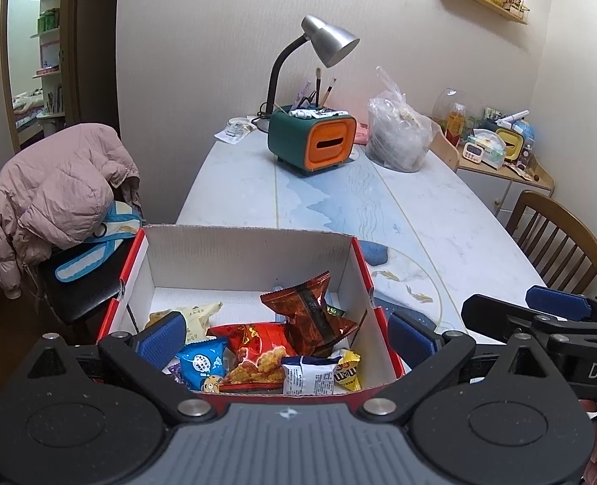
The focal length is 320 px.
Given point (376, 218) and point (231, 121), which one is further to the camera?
point (231, 121)

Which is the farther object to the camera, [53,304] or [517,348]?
[53,304]

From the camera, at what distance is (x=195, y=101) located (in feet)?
3.588

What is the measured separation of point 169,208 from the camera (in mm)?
1372

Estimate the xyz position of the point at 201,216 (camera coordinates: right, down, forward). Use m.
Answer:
(-0.184, -0.049, 0.582)

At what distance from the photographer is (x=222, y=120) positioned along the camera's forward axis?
1151 mm

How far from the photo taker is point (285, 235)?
403 mm

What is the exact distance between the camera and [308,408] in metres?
0.061

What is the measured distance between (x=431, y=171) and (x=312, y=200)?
48.9cm

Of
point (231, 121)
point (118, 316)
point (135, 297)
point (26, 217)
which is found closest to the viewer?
point (118, 316)

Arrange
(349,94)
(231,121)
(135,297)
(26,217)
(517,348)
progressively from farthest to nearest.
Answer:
(349,94), (231,121), (26,217), (135,297), (517,348)

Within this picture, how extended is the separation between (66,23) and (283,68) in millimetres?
2102

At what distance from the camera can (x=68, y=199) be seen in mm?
725

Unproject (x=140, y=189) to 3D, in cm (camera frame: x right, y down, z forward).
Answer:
(-72.7, -24.1, 131.2)

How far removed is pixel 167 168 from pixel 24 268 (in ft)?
2.407

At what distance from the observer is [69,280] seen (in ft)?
2.429

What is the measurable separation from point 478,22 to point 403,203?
0.981 metres

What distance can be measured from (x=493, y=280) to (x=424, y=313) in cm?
21.6

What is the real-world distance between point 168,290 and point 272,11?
3.355 feet

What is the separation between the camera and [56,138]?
765 millimetres

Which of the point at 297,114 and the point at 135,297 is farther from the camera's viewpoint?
the point at 297,114

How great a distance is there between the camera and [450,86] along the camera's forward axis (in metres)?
1.099

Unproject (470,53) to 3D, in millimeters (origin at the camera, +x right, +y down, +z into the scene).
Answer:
(734, -788, 1008)
